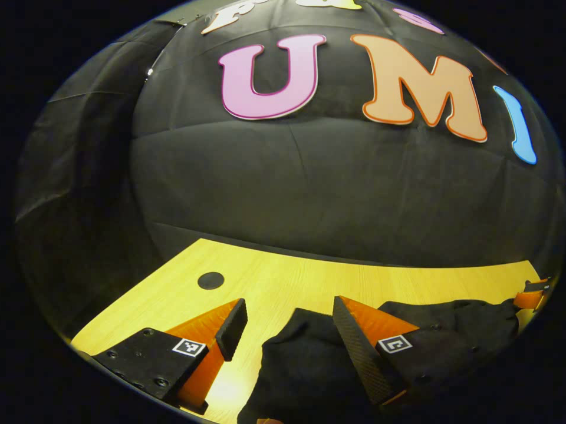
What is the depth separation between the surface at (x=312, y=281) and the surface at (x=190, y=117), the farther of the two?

4.1 in.

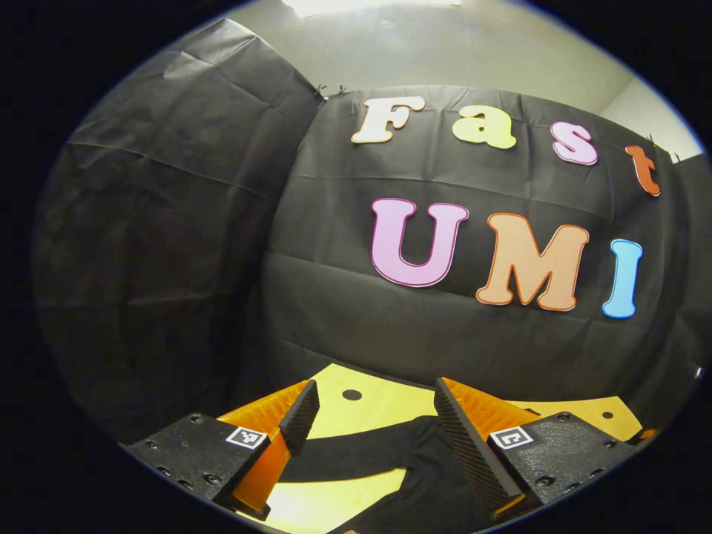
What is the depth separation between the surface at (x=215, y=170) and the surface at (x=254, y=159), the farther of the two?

5.6 in.

